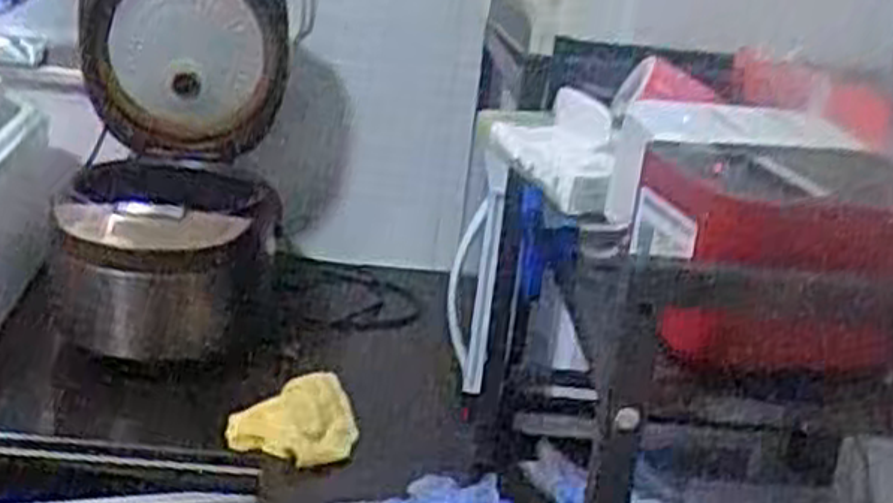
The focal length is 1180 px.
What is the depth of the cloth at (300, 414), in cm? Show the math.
Endpoints: (224, 430), (359, 431)
Physical size ≈ 14.3 cm
Size in pixels = sqrt((359 - 224)^2 + (431 - 430)^2) = 135 px
Distance from the camera = focal length * physical size / size in pixels = 1180 * 14.3 / 135 = 125.0 cm
